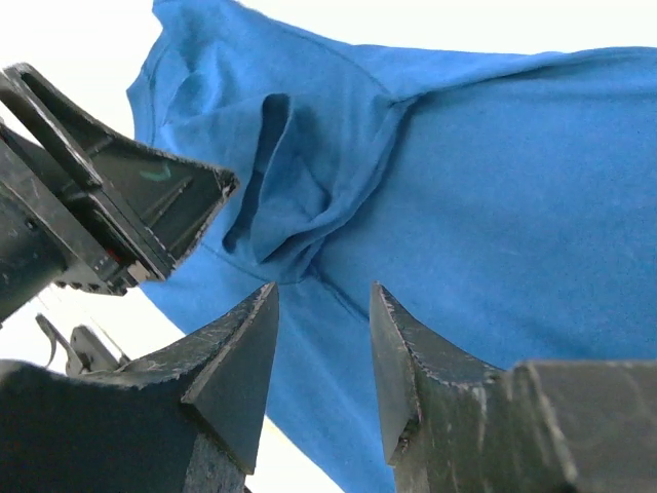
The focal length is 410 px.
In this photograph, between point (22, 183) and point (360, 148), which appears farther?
point (360, 148)

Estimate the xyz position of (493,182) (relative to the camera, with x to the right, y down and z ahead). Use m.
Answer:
(0.082, -0.032, 0.210)

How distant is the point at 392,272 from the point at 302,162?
0.300 feet

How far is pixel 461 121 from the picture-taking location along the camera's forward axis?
0.218m

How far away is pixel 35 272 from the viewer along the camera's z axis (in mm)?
166

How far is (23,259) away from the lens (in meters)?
0.160

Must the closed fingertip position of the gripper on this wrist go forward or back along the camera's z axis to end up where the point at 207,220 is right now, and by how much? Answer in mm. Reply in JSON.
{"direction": "forward", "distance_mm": 68}

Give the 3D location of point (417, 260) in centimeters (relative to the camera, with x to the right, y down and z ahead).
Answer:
(4.7, 0.9, 23.5)

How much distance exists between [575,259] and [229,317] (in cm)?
16.7

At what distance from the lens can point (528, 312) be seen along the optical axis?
0.205 meters

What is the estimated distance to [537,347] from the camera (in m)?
0.203

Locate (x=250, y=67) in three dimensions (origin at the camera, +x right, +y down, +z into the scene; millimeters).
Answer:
(-60, -124, 281)

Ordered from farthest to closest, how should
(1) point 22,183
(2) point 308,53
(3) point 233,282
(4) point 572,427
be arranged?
(3) point 233,282 > (2) point 308,53 > (1) point 22,183 > (4) point 572,427

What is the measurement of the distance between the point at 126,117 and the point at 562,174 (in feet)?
1.247

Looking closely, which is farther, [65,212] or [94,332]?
[94,332]

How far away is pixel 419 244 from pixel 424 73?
93 mm

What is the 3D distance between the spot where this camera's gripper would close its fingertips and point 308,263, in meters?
0.119

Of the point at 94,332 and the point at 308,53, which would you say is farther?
the point at 94,332

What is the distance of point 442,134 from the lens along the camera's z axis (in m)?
0.223

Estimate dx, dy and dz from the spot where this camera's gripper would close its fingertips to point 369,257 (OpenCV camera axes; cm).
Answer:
(2.5, -1.0, 10.3)

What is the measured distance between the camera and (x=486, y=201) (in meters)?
0.213

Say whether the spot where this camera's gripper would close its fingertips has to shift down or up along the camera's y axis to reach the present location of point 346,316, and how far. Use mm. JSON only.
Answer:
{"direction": "down", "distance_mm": 28}

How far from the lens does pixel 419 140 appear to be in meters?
0.231

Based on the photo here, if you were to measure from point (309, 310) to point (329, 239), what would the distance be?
49 mm

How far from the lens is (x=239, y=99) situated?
29.3 cm

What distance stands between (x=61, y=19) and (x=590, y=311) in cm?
57.6

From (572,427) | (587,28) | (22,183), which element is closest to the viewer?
(572,427)
